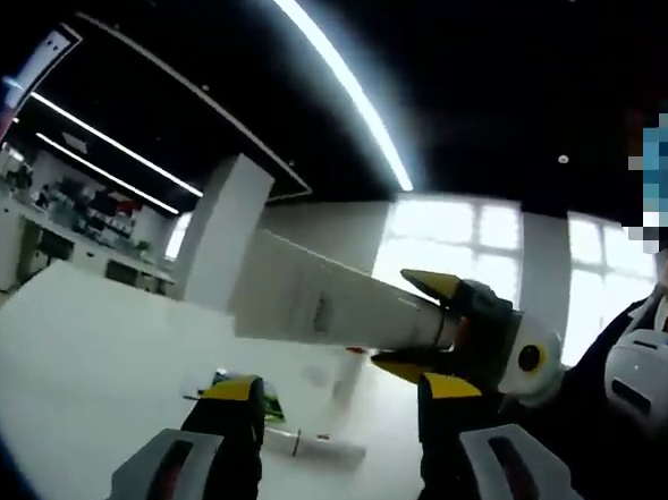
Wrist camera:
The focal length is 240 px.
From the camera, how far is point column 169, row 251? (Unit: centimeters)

It's roughly 424.6 centimeters from the lens.

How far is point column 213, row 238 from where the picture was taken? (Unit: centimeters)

Maybe 271.8 centimeters.

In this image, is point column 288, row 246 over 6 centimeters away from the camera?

Yes

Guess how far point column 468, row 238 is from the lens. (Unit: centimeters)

248.2 centimeters.

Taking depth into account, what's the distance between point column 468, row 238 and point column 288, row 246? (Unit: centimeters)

Around 285.0 centimeters, point to point.

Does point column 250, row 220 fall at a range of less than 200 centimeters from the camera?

No

